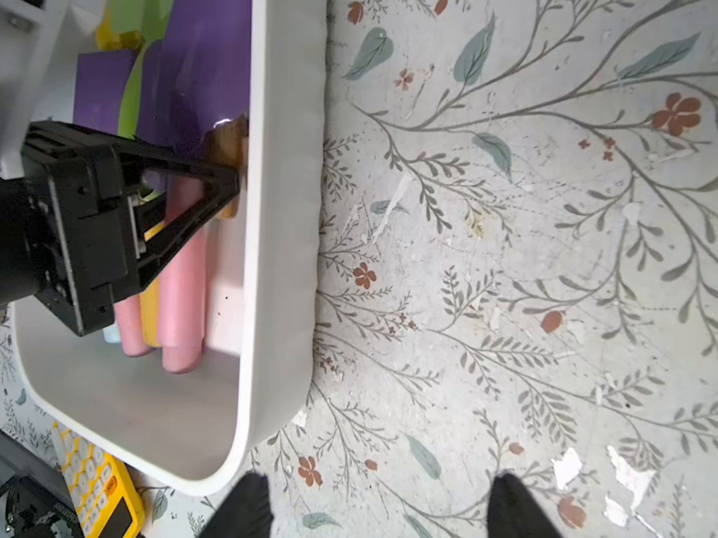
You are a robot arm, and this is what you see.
fingertip distance (the pale pink handle seen at x=180, y=331): 25.1 centimetres
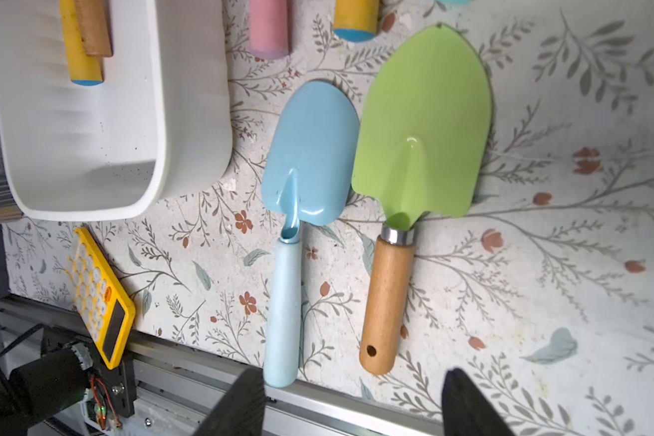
fingertip distance (the pale blue shovel seen at x=306, y=182): 13.9 centimetres
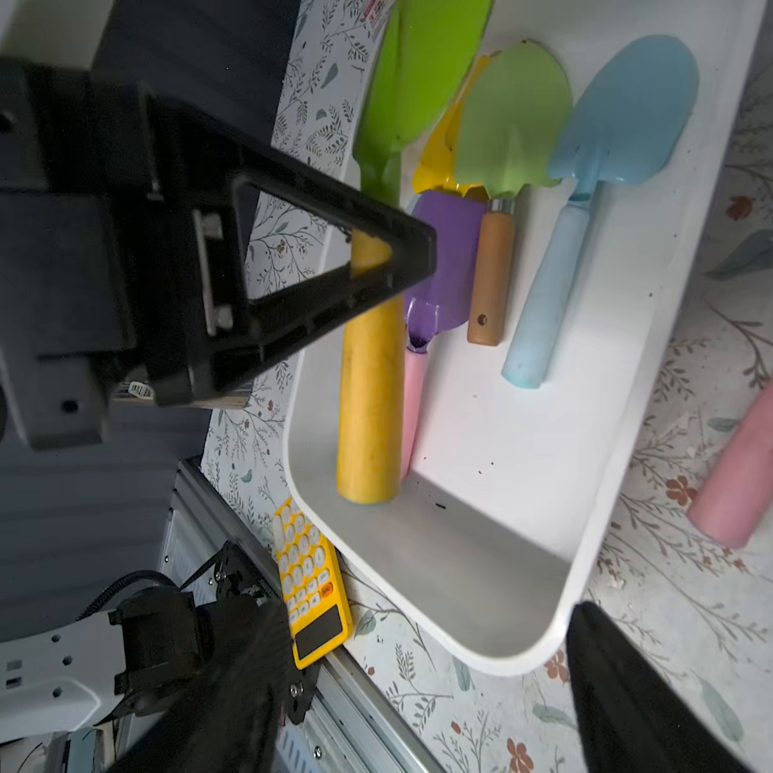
fingertip distance (the wooden handle seen at x=492, y=275): 21.5 centimetres
